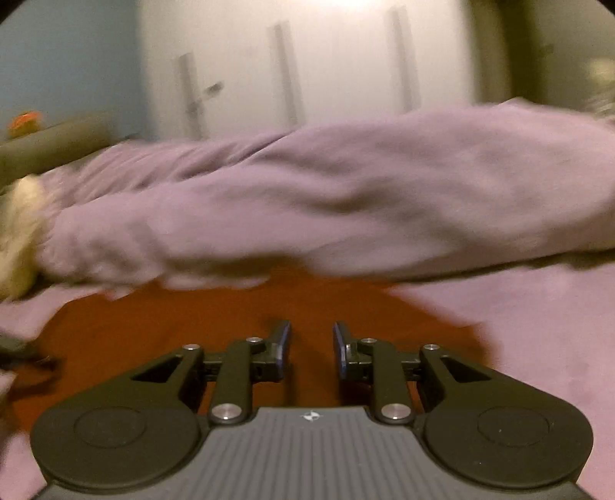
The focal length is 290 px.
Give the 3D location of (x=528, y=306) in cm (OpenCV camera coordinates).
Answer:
(19.6, 4.3, 20.4)

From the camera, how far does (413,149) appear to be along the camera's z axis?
0.895ft

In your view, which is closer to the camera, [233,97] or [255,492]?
[255,492]

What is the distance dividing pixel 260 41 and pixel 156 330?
2.086 metres

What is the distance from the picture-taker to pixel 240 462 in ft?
0.137

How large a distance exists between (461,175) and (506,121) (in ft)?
0.349

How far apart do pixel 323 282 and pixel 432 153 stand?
0.174m

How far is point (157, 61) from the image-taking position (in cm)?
174.4

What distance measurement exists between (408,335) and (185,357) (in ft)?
0.470

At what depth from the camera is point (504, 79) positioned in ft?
6.996

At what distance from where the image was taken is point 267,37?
5.080 feet

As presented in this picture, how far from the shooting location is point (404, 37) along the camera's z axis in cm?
137.3

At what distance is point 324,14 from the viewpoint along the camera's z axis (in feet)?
4.567

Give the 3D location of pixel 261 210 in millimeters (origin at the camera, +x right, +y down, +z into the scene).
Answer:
(-58, -56, 323)

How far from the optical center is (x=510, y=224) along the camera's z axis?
0.767 ft

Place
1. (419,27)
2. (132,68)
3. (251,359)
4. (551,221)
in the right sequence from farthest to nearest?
(132,68), (419,27), (551,221), (251,359)

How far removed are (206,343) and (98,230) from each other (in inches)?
13.45

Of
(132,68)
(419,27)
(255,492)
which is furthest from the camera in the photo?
(132,68)

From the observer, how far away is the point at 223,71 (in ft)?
5.700

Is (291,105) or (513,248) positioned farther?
(291,105)

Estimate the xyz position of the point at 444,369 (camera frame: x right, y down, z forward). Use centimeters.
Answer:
(3.8, 3.2, 7.2)

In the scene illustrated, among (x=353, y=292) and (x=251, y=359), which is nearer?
(x=251, y=359)

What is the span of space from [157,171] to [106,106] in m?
1.795
